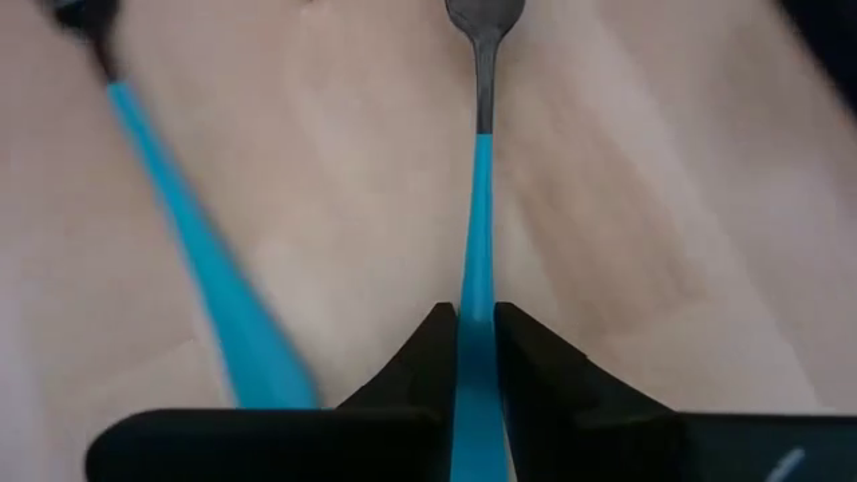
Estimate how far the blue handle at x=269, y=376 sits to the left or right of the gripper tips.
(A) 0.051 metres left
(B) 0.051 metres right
(A)
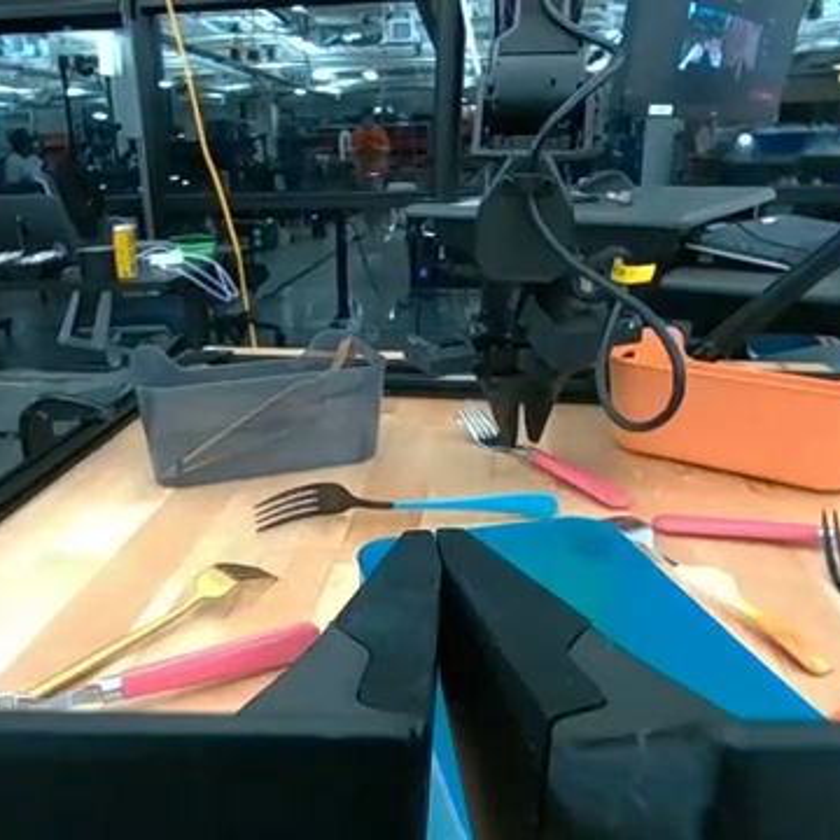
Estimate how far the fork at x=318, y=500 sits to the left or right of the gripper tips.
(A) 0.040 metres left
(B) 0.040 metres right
(A)
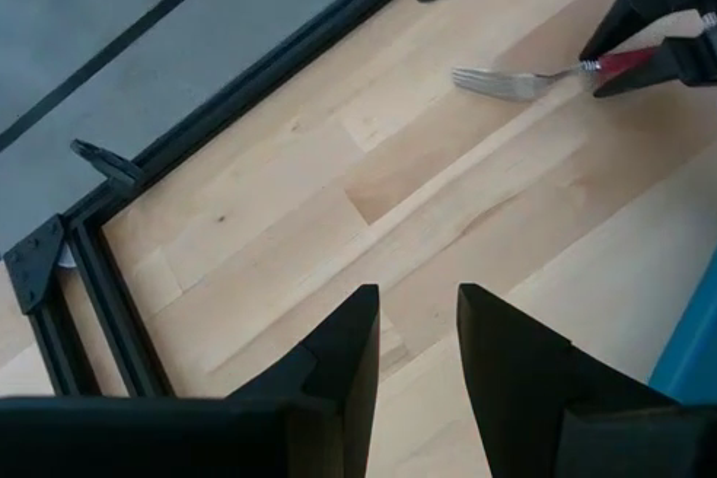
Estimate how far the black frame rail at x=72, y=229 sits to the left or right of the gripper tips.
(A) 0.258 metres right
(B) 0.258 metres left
(B)
